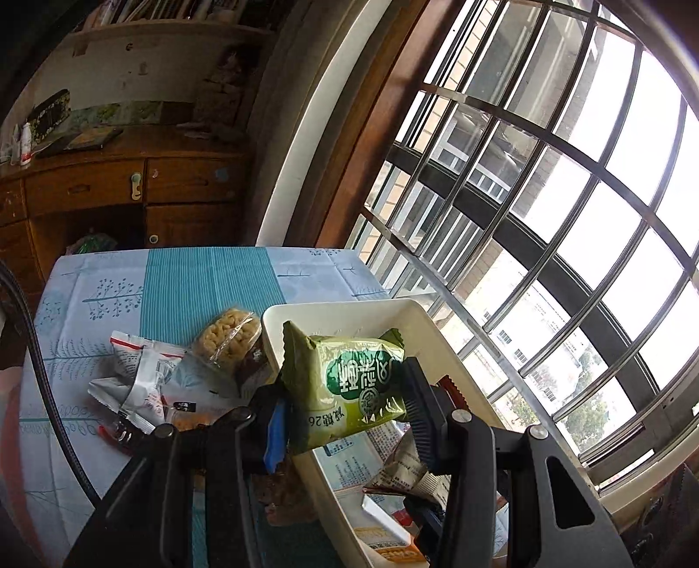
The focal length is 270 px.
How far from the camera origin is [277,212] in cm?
69.9

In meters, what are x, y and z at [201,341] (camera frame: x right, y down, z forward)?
(-0.175, 0.054, 0.285)

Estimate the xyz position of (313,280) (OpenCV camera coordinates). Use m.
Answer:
(-0.064, -0.030, 0.496)

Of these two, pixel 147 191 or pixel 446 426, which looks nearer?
pixel 446 426

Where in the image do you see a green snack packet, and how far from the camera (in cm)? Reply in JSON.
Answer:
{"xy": [349, 385], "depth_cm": 9.9}

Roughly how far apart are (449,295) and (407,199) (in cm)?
25.6

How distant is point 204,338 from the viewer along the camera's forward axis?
289 millimetres

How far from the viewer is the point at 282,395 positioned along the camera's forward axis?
0.298 ft

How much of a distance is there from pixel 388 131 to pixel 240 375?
0.649 metres

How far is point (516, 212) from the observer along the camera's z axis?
16.34 inches

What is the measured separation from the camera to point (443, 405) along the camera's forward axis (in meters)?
0.082

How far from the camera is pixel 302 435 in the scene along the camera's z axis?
0.283 feet

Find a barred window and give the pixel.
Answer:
(545, 218)

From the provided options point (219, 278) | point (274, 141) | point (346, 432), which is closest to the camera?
point (346, 432)

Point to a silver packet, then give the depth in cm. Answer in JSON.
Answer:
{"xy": [144, 380], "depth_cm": 18.9}

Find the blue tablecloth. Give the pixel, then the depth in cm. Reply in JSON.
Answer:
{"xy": [196, 279], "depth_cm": 38.2}

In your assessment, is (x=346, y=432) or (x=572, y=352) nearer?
(x=346, y=432)

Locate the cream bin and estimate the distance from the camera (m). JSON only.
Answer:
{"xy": [331, 313], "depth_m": 0.342}

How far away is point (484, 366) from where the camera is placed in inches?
19.16

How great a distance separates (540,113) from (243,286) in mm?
632

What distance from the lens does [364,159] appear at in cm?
63.5

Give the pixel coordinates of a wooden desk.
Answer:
[109,184]

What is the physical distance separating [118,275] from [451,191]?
643 millimetres
